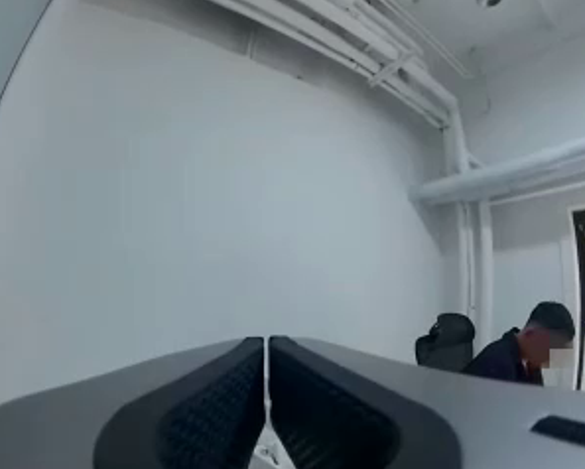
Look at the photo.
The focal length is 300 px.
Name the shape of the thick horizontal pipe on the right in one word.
Cylindrical
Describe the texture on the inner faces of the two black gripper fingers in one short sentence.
They have a dark, grid-like textured pattern.
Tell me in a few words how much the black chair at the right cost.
Can't tell from the photo.
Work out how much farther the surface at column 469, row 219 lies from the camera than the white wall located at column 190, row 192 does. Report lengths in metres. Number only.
0.90
